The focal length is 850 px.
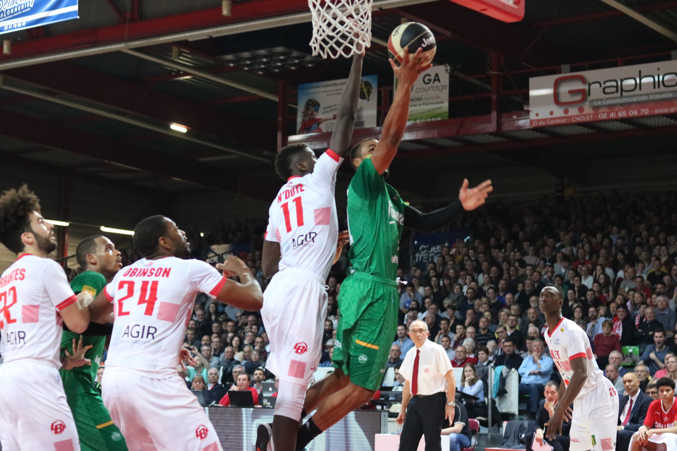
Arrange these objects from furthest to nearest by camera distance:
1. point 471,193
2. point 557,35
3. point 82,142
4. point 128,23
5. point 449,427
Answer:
1. point 82,142
2. point 557,35
3. point 128,23
4. point 449,427
5. point 471,193

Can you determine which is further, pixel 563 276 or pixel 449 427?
pixel 563 276

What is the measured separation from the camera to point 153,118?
21359 mm

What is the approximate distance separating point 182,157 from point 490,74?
40.5 ft

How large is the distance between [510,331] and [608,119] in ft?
14.7

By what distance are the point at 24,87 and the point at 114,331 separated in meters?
18.2

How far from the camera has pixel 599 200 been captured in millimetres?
20922

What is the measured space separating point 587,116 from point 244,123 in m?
10.4

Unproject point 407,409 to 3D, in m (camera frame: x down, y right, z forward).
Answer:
(2.53, 0.95, 11.73)

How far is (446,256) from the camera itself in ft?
69.6

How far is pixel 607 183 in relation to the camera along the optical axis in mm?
24328

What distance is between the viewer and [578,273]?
18.0 m

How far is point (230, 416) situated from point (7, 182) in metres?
21.2

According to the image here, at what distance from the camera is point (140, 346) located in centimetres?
509

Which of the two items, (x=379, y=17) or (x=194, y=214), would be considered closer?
(x=379, y=17)

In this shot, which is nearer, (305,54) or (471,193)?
(471,193)

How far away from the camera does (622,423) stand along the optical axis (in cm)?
1276

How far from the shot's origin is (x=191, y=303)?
532cm

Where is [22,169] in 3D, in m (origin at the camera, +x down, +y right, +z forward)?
(-1.96, -10.93, 29.50)

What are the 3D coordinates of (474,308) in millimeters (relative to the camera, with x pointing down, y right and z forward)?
(1789, 2942, 18391)

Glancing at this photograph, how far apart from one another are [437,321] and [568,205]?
5.46m

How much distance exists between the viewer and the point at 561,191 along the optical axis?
24.2 meters

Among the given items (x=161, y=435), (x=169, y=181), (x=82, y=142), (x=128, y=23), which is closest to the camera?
(x=161, y=435)
